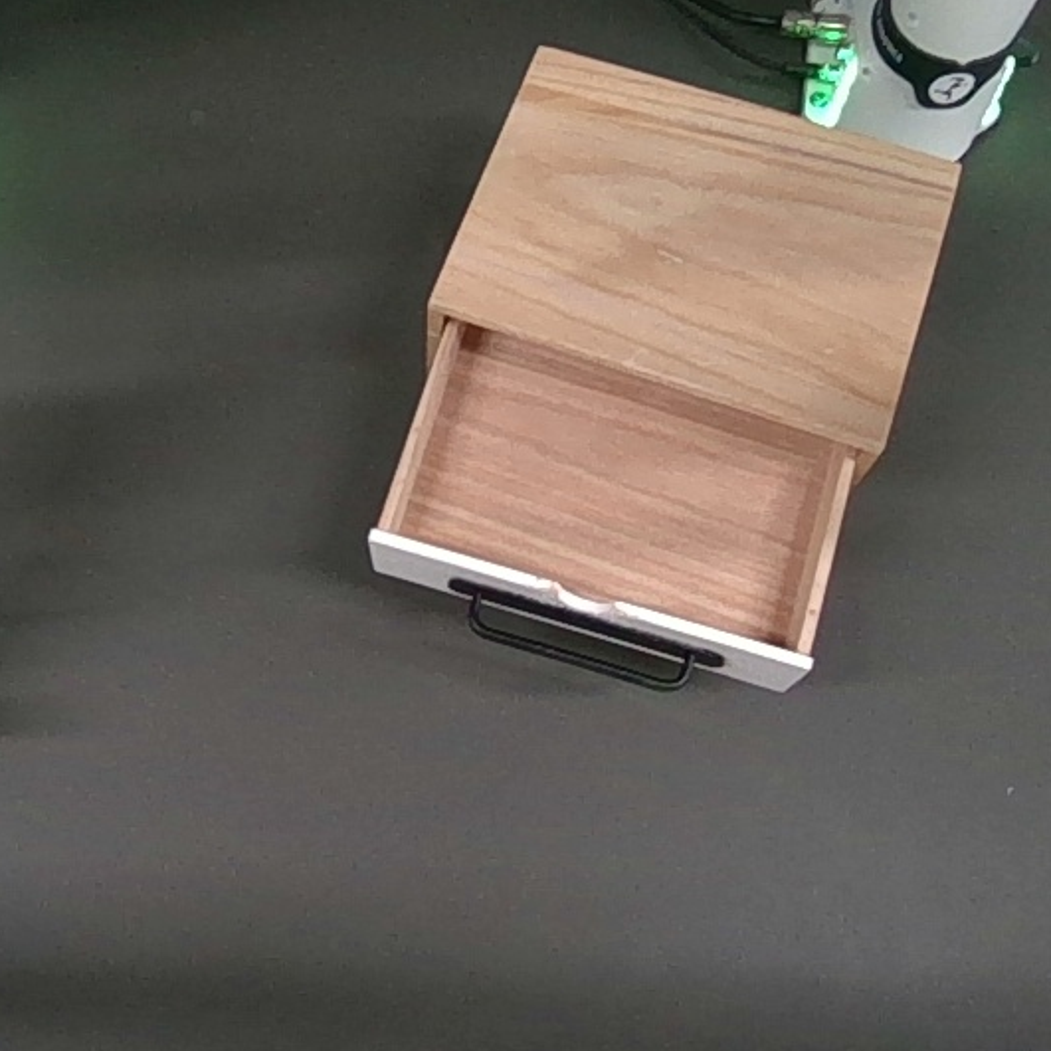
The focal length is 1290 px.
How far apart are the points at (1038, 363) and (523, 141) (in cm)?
52.3
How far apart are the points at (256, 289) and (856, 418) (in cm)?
55.7
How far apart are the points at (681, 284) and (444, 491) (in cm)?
23.4
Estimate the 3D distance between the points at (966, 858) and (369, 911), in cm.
46.7
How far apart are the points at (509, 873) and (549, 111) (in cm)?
60.0
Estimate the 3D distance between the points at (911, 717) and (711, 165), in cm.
46.8
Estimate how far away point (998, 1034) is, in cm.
96.0
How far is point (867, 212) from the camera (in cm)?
96.7
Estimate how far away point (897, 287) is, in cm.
94.3
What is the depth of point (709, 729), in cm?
105.1
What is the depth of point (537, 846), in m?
1.03
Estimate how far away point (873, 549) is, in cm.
109.7
